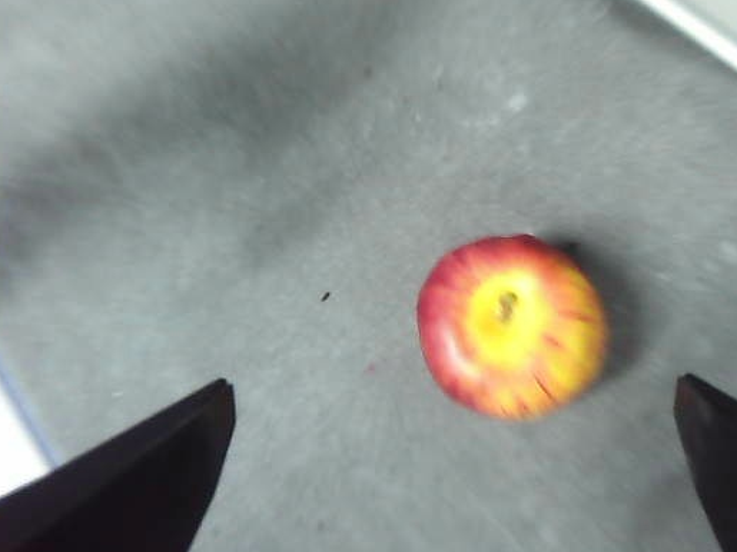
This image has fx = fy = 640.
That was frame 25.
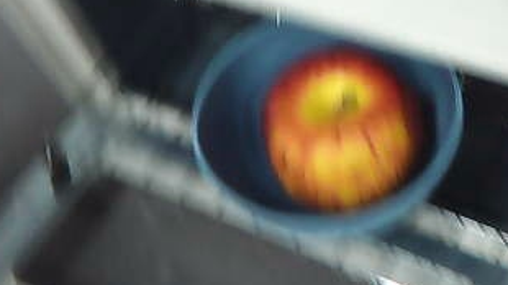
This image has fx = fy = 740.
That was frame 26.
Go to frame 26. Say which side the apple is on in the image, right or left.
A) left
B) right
B)
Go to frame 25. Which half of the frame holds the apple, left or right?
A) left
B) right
B)
